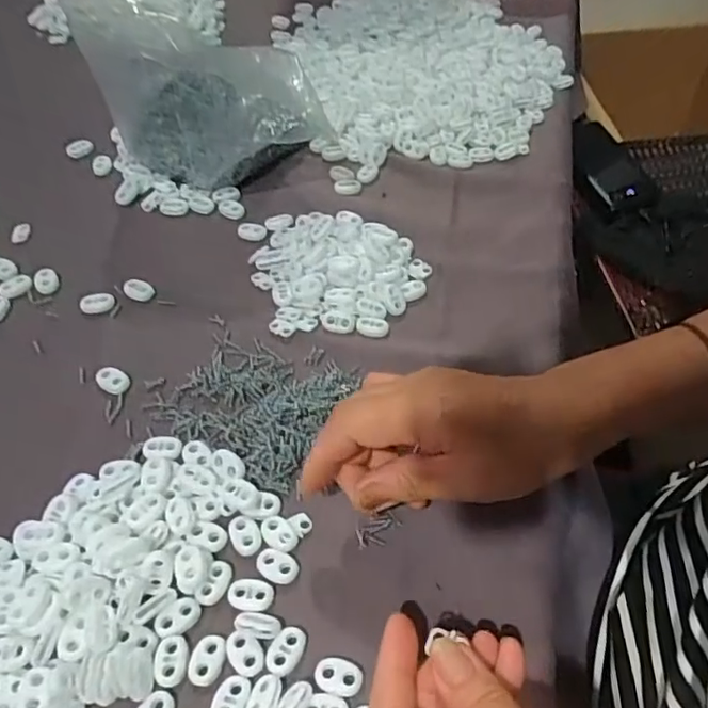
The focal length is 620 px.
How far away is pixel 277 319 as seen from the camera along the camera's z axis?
1.418 feet

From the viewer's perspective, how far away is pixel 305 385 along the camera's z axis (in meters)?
0.389

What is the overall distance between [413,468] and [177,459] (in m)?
0.147

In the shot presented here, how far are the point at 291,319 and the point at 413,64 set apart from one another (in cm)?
32.6

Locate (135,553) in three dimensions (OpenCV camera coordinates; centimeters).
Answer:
(-10.8, 10.0, 31.2)

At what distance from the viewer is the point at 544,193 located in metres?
0.513

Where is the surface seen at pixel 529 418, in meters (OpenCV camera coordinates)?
(0.081, 0.030, 0.282)

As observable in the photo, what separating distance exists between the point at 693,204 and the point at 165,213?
2.086ft

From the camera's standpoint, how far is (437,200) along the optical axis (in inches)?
19.95

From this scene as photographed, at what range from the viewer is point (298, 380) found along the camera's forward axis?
39.9cm

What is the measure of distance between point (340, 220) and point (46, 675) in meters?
0.342

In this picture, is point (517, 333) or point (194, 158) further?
point (194, 158)

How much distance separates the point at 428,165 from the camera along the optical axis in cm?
54.3

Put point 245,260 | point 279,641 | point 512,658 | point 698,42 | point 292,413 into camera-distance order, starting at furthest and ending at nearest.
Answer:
1. point 698,42
2. point 245,260
3. point 292,413
4. point 279,641
5. point 512,658

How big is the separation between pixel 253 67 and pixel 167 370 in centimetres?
22.2

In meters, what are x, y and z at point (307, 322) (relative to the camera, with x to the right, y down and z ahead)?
(-0.031, -0.021, 0.429)

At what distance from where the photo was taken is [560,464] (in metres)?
0.291

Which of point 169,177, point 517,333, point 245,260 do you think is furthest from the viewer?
point 169,177

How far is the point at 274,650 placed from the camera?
0.957ft

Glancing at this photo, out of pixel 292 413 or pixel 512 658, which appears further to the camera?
pixel 292 413

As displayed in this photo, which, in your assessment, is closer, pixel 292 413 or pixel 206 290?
pixel 292 413

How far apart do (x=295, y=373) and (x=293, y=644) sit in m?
0.166

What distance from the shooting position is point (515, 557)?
0.322 metres
